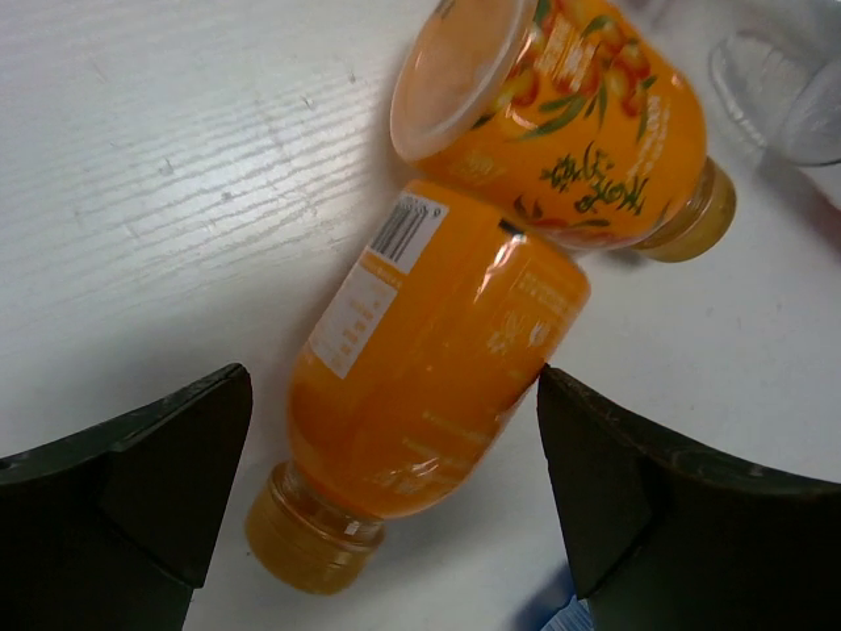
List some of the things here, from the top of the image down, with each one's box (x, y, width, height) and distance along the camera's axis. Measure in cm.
1. orange bottle: [392, 0, 344, 262], 12.3 cm
2. clear plastic cup: [710, 0, 131, 208], 21.6 cm
3. orange bottle: [246, 181, 343, 413], 12.7 cm

